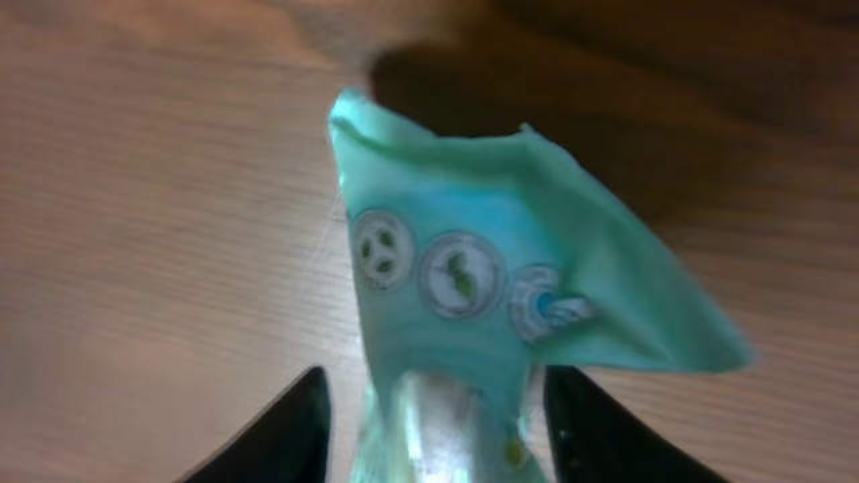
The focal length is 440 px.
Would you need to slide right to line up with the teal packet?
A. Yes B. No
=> A
